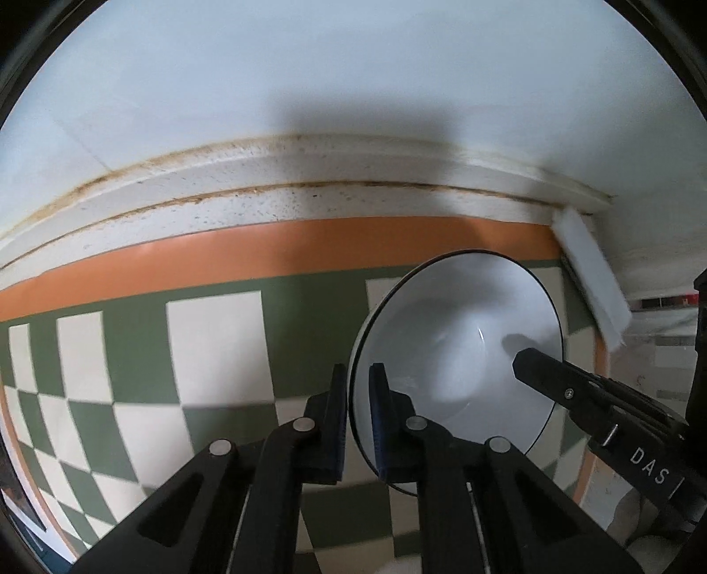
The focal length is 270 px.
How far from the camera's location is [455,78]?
0.410 ft

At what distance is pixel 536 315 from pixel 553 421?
0.21 m

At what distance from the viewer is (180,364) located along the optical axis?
0.565 ft

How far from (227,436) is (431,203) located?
25.9 cm

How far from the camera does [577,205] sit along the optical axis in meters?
0.26

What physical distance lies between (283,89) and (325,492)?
0.31 metres

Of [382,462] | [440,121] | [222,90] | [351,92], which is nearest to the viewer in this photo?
[382,462]

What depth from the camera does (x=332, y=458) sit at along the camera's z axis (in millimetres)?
66

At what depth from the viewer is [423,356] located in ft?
0.50

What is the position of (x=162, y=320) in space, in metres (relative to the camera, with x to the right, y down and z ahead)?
(-0.151, 0.017, 0.172)

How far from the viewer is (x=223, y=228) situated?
18.8cm

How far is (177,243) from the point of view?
7.05 inches

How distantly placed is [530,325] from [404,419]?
0.344 ft

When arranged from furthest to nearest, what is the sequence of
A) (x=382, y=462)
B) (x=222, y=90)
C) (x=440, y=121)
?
1. (x=440, y=121)
2. (x=222, y=90)
3. (x=382, y=462)

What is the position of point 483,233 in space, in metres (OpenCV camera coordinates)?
(0.122, -0.062, 0.232)

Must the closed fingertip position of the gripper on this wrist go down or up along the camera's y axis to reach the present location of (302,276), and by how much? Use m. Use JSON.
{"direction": "up", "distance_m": 0.051}

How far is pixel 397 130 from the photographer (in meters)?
0.19

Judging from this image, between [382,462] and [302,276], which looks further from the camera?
[302,276]

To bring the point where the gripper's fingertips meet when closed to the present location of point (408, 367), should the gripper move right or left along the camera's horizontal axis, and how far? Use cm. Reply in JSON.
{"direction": "right", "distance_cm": 3.1}

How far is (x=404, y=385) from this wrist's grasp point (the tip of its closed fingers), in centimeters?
4.2

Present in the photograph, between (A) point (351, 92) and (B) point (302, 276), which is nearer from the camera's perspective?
(A) point (351, 92)

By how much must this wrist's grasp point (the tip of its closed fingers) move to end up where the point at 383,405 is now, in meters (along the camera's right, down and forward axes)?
(0.009, 0.000, -0.048)

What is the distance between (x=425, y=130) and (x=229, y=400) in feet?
0.87

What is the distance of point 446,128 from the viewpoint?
18.6 cm

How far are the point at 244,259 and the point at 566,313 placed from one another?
34.5cm

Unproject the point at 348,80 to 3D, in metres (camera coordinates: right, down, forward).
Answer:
(-0.004, -0.141, 0.131)

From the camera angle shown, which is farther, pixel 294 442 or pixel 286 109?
pixel 286 109
